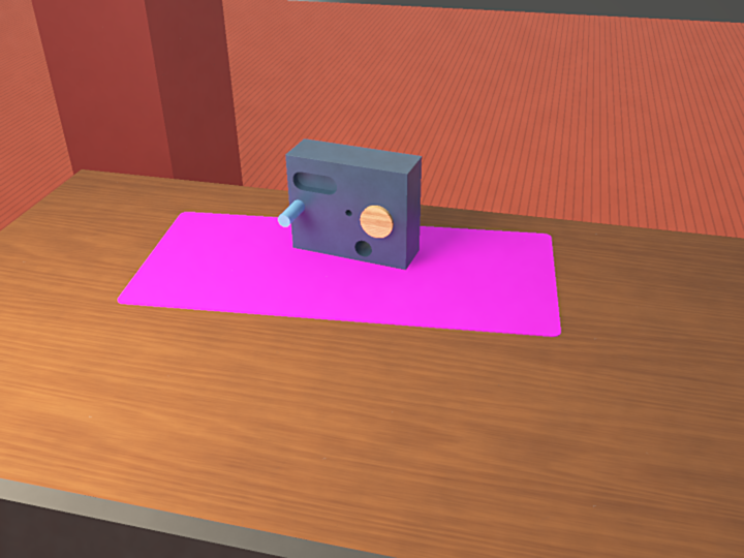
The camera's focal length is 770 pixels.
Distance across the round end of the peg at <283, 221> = 20 millimetres
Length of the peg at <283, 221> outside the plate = 52 millimetres
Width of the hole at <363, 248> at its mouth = 29 millimetres
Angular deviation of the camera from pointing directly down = 57 deg
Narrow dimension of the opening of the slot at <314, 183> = 31 millimetres
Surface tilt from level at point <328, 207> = 90 deg
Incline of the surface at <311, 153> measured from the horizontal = 1 deg
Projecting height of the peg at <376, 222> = 6 millimetres
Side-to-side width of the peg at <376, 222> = 51 millimetres
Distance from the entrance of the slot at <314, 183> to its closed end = 15 millimetres
